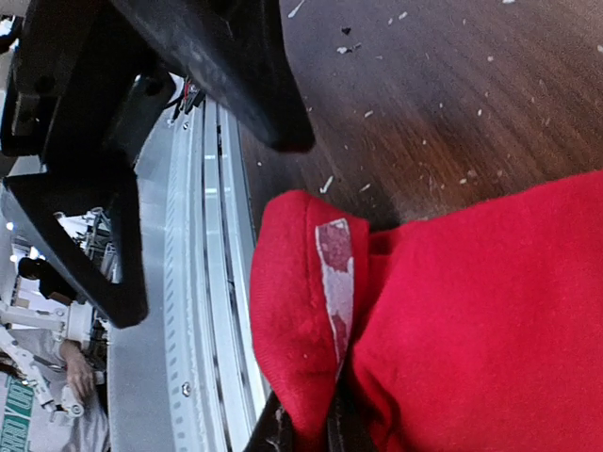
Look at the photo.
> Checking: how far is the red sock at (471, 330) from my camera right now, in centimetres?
6.1 centimetres
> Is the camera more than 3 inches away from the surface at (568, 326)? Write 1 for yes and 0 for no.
0
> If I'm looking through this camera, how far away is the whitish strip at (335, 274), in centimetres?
8.2 centimetres
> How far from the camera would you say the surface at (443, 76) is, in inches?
3.7 inches
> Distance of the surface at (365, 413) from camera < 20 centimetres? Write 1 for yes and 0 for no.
1
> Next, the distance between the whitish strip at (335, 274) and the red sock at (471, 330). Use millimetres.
37 millimetres
